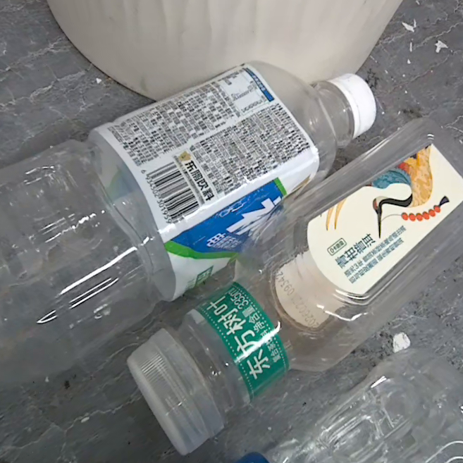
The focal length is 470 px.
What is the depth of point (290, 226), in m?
0.183
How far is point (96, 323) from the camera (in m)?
0.167
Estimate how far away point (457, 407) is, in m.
0.161
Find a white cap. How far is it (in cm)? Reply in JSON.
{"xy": [353, 84], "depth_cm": 22.9}
